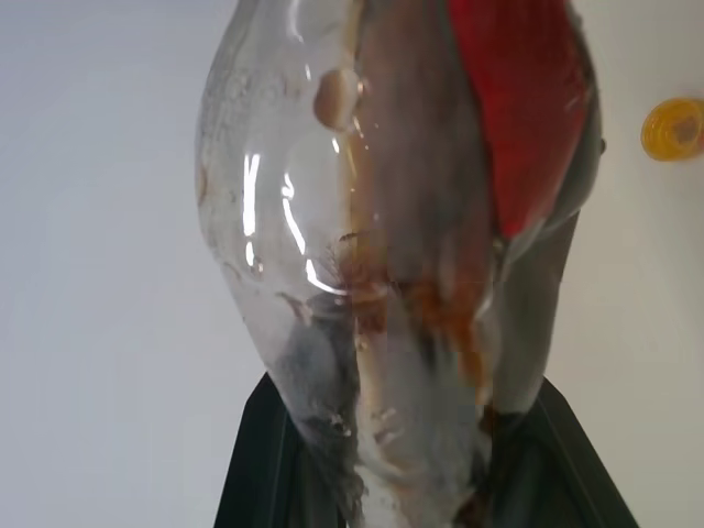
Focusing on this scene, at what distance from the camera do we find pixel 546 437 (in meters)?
0.068

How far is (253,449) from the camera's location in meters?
0.064

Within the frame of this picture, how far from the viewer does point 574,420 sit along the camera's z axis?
7.5cm

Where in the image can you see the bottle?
(385, 221)

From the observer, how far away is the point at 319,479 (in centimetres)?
6.3

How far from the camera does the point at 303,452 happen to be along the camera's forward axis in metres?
0.064

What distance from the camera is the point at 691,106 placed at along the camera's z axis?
21.0 centimetres

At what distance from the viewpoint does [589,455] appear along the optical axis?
0.068 meters

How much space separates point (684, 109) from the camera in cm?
21.3
